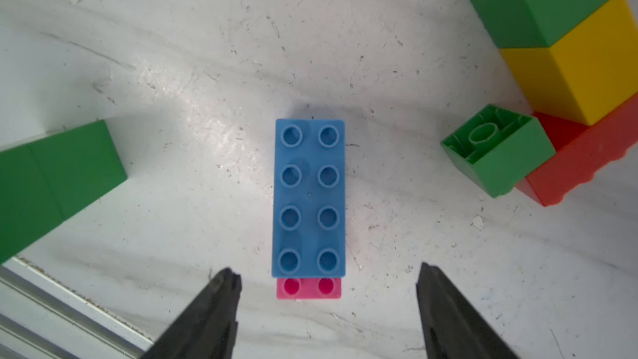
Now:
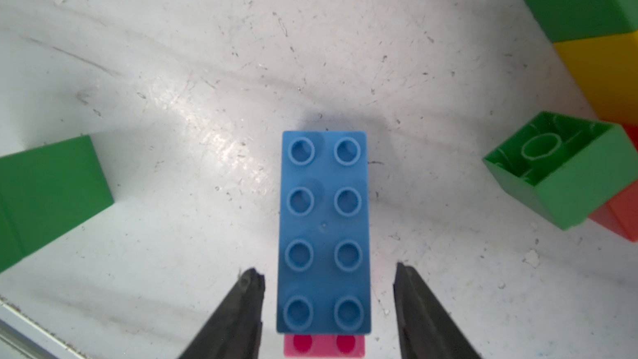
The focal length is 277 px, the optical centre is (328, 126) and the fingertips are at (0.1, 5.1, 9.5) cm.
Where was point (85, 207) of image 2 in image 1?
[102, 183]
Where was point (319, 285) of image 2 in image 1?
[305, 240]
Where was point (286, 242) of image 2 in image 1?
[279, 207]
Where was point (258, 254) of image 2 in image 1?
[254, 221]
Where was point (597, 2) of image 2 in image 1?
[524, 22]
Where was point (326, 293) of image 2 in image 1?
[310, 246]
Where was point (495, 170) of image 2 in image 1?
[449, 151]
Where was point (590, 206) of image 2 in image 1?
[514, 179]
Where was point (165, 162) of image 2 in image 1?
[172, 143]
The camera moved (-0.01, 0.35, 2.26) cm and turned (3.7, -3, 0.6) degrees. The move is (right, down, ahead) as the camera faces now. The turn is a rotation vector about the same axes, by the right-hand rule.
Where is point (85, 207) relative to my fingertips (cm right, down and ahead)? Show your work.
Match in image 1: (102, 183)
Lens distortion: small
Without the rotation = (102, 183) rotated by (-3.7, 3, -0.6) degrees = (123, 201)
Parallax in x = 123 - 85 = 38 px
Pixels from centre = 123 - 328 = -205 px
Depth = (focal length · move right - pixels from centre · move ahead) / parallax = (277 · (-0.01) - (-205) · 2.26) / 38 = (-2.77 - (-463.3)) / 38 = 460.53 / 38 = 12.1 cm
Right of the camera ≈ -10.6 cm
Down from the camera ≈ 3.3 cm
Offset = (right, down, depth) - fingertips = (-10.6, 3.3, 12.1) - (0.1, 5.1, 9.5) = (-10.7, -1.8, 2.6) cm
Between the fingers? no
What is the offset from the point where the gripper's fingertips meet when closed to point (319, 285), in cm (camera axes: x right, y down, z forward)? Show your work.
Match in image 1: (305, 240)
Lens distortion: small
Without the rotation = (305, 240) rotated by (-3.7, 3, -0.6) degrees = (320, 261)
Parallax in y = 261 - 285 = -24 px
Pixels from centre = 261 - 126 = 135 px
Depth = (focal length · move down - pixels from centre · move ahead) / parallax = (277 · 0.35 - 135 · 2.26) / (-24) = (96.95 - 305.1) / (-24) = -208.15 / (-24) = 8.7 cm
Right of the camera ≈ -0.3 cm
Down from the camera ≈ 4.6 cm
Offset = (right, down, depth) - fingertips = (-0.3, 4.6, 8.7) - (0.1, 5.1, 9.5) = (-0.4, -0.5, -0.8) cm
Between the fingers? yes
